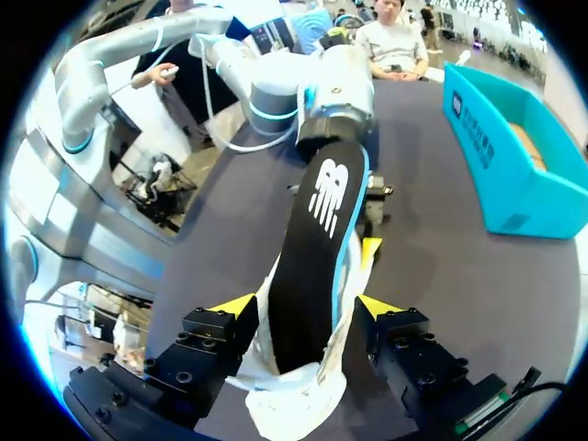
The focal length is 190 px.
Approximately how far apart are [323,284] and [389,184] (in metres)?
0.23

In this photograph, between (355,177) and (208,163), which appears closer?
(355,177)

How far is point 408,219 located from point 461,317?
0.16m

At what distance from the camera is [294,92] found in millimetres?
249

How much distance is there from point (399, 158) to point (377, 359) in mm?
334

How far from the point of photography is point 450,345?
0.499 ft

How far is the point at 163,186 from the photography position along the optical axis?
1.55 metres

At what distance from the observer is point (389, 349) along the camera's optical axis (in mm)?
63

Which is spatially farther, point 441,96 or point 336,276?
point 441,96

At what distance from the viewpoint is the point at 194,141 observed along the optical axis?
252.0 cm

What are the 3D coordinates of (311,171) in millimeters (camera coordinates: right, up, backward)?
(4, 49, -170)

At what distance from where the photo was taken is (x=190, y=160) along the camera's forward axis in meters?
2.57

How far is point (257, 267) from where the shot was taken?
297 mm

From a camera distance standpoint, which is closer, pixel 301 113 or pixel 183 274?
pixel 301 113

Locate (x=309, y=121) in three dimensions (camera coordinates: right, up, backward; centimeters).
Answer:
(0.2, 10.7, -17.9)

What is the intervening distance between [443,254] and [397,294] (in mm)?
85

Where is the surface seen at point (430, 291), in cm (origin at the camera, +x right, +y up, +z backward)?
(15.5, -8.3, -19.7)

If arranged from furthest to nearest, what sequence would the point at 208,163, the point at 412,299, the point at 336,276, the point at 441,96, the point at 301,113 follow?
the point at 208,163 > the point at 441,96 > the point at 301,113 > the point at 412,299 > the point at 336,276

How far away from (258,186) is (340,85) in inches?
10.07

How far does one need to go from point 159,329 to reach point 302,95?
21.68 inches

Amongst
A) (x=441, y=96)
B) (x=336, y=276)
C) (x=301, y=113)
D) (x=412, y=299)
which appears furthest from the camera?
(x=441, y=96)

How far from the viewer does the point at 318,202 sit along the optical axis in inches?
6.21

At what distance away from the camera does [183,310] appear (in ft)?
0.99
